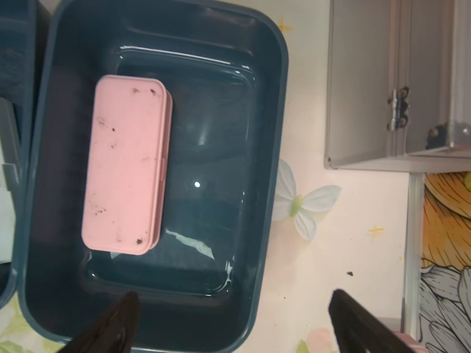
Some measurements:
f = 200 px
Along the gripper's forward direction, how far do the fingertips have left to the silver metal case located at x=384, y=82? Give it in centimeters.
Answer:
13.0 centimeters
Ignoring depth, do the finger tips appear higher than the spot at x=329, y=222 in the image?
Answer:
no
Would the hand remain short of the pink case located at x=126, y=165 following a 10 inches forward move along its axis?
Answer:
no
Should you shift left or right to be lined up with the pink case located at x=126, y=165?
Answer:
left
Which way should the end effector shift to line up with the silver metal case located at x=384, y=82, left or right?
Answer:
right
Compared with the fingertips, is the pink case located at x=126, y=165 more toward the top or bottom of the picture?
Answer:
top
